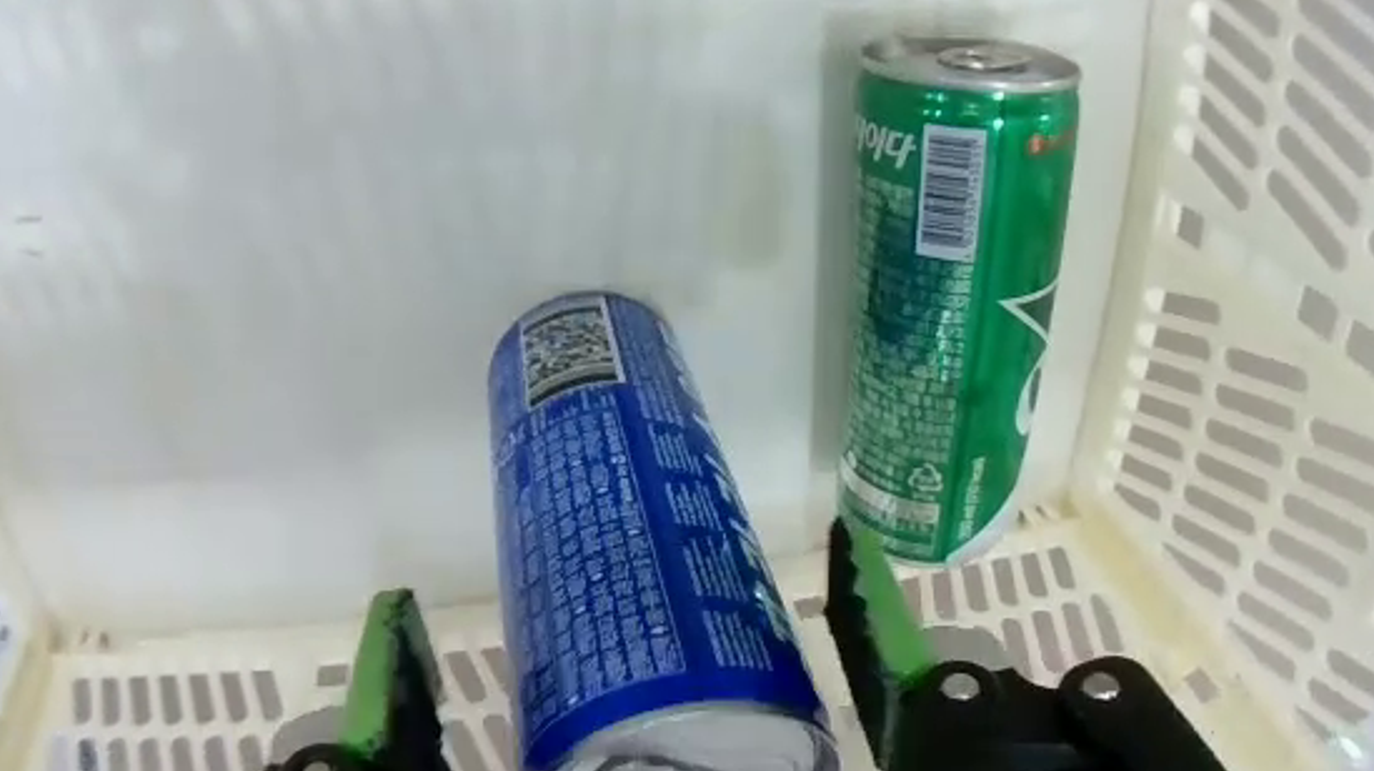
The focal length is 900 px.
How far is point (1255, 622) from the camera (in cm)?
20.9
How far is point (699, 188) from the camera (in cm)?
21.9
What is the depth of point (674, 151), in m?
0.213
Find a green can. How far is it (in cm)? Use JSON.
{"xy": [954, 294], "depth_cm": 19.1}
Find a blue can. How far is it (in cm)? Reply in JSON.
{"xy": [641, 582], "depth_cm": 14.3}
